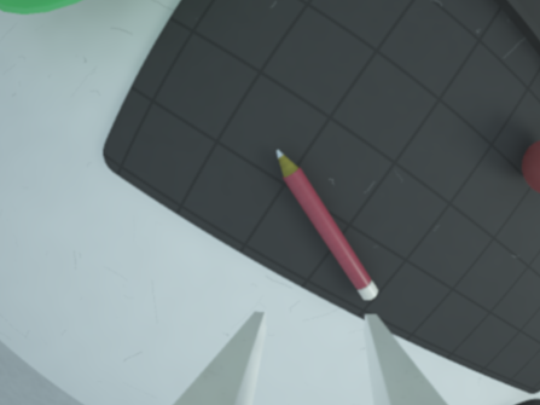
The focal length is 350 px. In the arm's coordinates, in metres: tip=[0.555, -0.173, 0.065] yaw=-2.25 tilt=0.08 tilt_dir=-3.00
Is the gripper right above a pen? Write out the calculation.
Pen: at (326, 227)
Where the gripper would land: (308, 225)
Offset right in the picture ≈ 0.009 m
Offset up in the picture ≈ 0.003 m
Picture right, in the arm's axes = (cos(yaw), sin(yaw)) = (cos(-2.25), sin(-2.25)) = (-0.628, -0.778)
Picture up, in the arm's axes = (-sin(yaw), cos(yaw)) = (0.778, -0.628)
Move = offset right × picture right + offset up × picture up = 0.009 × (-0.628, -0.778) + 0.003 × (0.778, -0.628) = (-0.003, -0.009) m
Target = tip + move = (0.555, -0.173) + (-0.003, -0.009) = (0.552, -0.182) m
Distance to move = √((-0.003)² + (-0.009)²) = 0.009 m
Lined up (within 0.02 m)? 0.009 < 0.02, so yes
